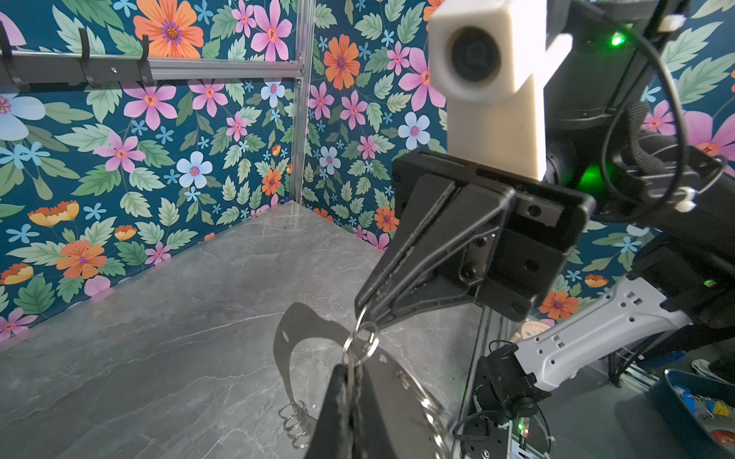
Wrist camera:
Check if pixel (x=404, y=420) is closer to camera than pixel (x=461, y=63). Answer yes or no.

yes

For this image, determine the depth of pixel (x=507, y=387). [mm]

420 millimetres

What's the camera depth reading for pixel (x=484, y=418) (mm)?

465 millimetres

farther from camera: pixel (x=325, y=417) or pixel (x=616, y=416)?

pixel (x=616, y=416)

what is distance of pixel (x=400, y=394) to the camera
[mm]

80 millimetres

In three-dimensional space, how far apart are pixel (x=404, y=420) and pixel (x=400, y=394) (mm)?

14 millimetres

Kindly provide the distance between pixel (x=507, y=387) and pixel (x=461, y=63). [mm]

488 millimetres

